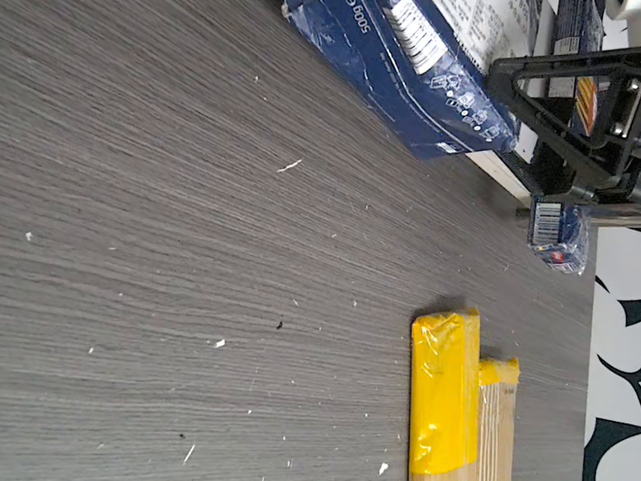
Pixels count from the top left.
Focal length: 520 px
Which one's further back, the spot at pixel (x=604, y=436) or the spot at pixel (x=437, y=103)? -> spot at pixel (x=604, y=436)
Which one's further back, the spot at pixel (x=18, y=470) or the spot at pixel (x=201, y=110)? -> spot at pixel (x=201, y=110)
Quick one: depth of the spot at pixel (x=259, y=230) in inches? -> 13.2
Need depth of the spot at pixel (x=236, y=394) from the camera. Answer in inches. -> 12.7
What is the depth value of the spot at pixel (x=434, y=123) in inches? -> 11.6
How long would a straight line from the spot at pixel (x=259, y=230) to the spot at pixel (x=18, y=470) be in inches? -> 6.6
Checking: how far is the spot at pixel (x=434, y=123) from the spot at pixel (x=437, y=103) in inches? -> 0.8
